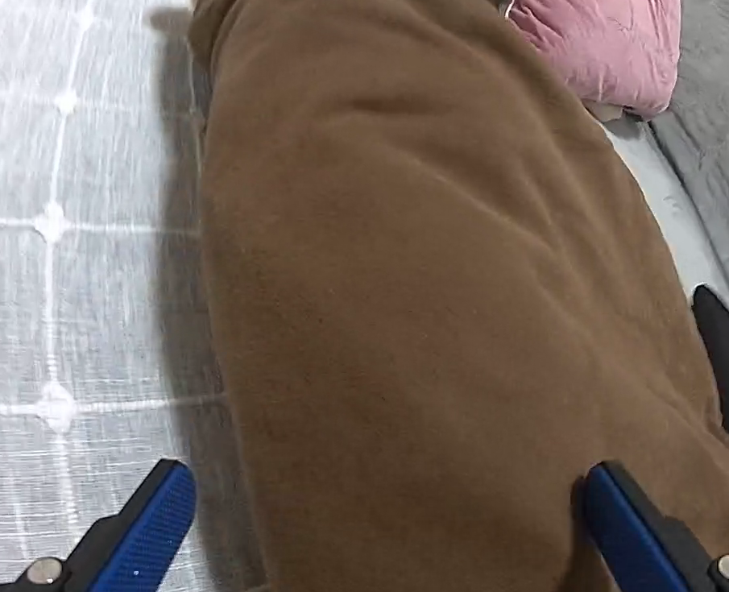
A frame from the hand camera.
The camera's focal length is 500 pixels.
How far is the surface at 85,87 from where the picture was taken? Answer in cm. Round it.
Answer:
about 16 cm
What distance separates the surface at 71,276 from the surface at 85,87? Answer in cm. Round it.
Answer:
about 9 cm
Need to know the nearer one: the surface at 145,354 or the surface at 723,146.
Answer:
the surface at 145,354
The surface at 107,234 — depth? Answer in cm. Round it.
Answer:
about 14 cm
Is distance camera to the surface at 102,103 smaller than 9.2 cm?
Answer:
no
